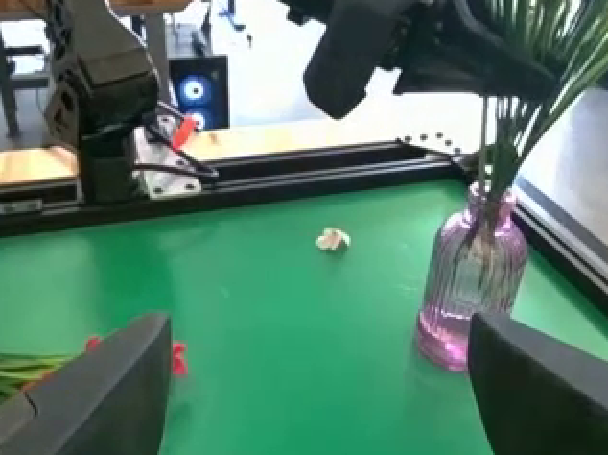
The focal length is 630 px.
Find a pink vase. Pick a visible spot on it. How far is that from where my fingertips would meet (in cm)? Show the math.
Where the fingertips would meet: at (337, 345), depth ≈ 10.9 cm
Pink vase: at (478, 262), depth ≈ 40.7 cm
Ahead = object depth - fingertip depth = 40.7 - 10.9 = 29.8 cm
Right of the fingertips ≈ 12.1 cm
Down from the fingertips ≈ -0.3 cm
Distance = √(ahead² + right² + down²) = √(29.8² + 12.1² + (-0.3)²) = 32.2 cm
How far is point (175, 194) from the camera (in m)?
0.602
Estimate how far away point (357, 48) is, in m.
0.272
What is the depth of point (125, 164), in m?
0.577
